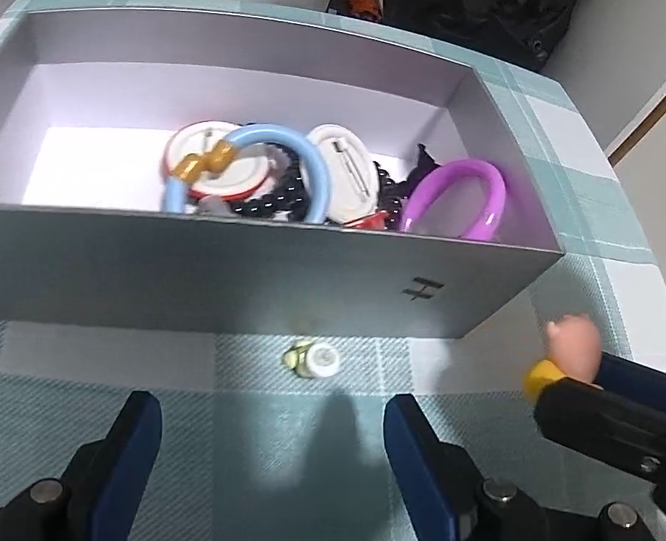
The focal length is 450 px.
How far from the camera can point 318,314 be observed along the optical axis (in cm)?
13.9

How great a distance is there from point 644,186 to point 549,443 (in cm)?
44.4

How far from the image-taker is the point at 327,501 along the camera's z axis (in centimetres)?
12.7

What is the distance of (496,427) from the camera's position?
159mm

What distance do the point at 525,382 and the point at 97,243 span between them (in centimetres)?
12.3

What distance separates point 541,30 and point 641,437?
1.483ft

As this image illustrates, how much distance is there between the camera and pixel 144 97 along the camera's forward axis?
0.16 m

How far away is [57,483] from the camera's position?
0.217 ft

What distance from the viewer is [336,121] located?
19.1 cm

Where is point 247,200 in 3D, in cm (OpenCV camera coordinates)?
(-3.2, -2.7, 16.5)

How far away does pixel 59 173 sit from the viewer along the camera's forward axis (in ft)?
0.51

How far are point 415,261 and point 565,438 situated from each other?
0.07 metres

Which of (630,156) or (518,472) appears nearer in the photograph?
(518,472)

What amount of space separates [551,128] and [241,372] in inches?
11.16

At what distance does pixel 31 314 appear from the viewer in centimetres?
11.9

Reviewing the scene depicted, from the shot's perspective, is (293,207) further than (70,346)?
Yes

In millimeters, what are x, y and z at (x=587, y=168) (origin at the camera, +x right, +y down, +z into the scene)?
(186, -75, 282)

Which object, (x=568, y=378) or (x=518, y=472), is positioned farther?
(x=518, y=472)

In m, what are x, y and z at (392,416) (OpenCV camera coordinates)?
(0.016, 0.037, 0.109)

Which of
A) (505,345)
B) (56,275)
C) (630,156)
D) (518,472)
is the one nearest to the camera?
(56,275)

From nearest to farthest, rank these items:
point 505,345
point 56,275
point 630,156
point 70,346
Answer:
point 56,275, point 70,346, point 505,345, point 630,156

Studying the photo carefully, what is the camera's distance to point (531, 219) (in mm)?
138

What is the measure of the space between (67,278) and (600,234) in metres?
0.28
